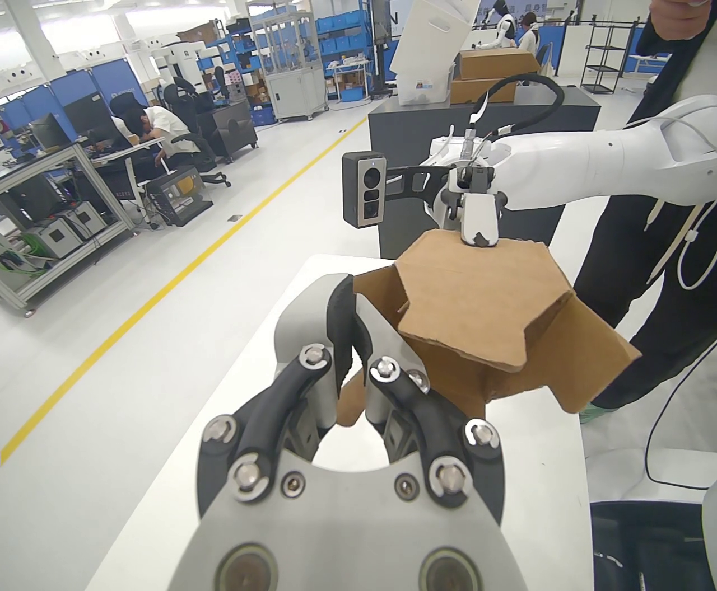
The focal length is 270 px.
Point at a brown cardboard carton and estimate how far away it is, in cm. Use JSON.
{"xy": [496, 323], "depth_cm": 10.4}
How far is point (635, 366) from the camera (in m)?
0.74
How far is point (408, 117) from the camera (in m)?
0.93
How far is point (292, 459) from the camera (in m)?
0.06
